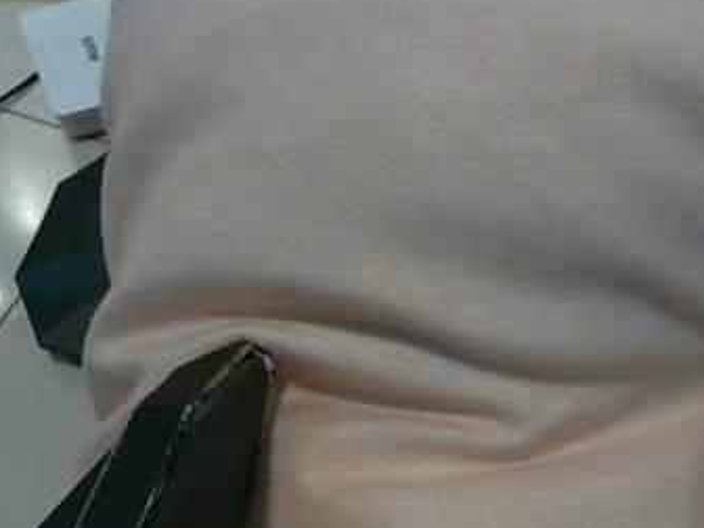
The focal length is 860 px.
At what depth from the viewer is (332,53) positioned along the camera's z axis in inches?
4.13

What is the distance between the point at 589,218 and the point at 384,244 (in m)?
0.031

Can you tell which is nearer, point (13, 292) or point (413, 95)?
point (413, 95)

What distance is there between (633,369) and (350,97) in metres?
0.051

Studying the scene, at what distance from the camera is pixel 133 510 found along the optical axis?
78 millimetres

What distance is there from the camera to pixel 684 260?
0.111 meters

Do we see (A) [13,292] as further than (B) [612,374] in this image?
Yes

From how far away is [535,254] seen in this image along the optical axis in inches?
4.50

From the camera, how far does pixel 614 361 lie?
115mm

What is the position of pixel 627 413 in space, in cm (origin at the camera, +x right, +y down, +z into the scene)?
(3.5, 1.9, 10.6)

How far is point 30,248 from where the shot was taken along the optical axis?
690 millimetres

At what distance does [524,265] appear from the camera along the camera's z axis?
0.375ft

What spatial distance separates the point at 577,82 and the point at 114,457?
0.200ft

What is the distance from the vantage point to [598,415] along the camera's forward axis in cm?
10.7

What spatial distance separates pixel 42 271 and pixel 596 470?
625mm

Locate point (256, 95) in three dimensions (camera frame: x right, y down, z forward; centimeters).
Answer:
(-1.2, -2.1, 11.0)

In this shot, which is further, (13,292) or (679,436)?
(13,292)

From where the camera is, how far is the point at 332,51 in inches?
4.13

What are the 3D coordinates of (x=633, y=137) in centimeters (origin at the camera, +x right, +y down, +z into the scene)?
(3.1, -1.4, 9.2)

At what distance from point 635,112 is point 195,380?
58mm

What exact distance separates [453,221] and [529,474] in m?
0.034
